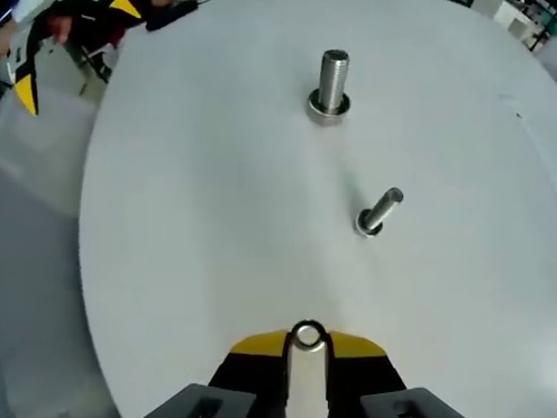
How far into the scene is the small metal washer at (310, 336), counting from the camera? Answer: The small metal washer at (310, 336) appears at a camera distance of 11.4cm.
Depth-wise, the surface at (170, 115) or the large bolt at (330, 83): which comes first? Answer: Of the large bolt at (330, 83) and the surface at (170, 115), the one nearer the lens is the large bolt at (330, 83).
Camera-to-surface at (195, 174) range? Answer: Seen from the camera, the surface at (195, 174) lies at a depth of 19.3cm.
depth from camera for the small bolt at (380, 209) Answer: The small bolt at (380, 209) appears at a camera distance of 12.8cm.
Along the viewing direction, how far away is the surface at (340, 196)? Answer: The distance between the lens and the surface at (340, 196) is 17.5cm.
